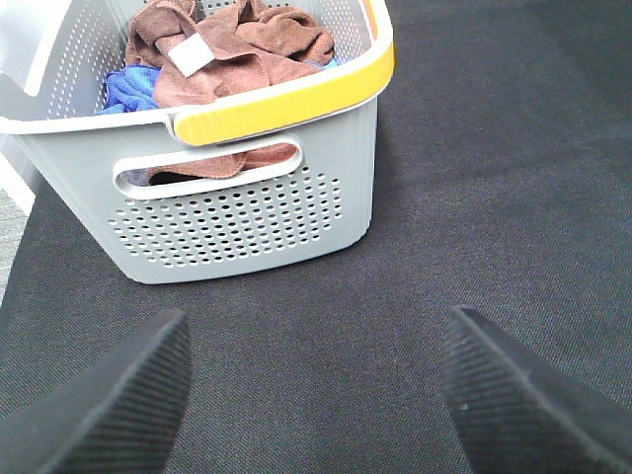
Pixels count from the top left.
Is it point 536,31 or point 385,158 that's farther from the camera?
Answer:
point 536,31
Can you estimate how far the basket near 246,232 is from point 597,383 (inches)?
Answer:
10.9
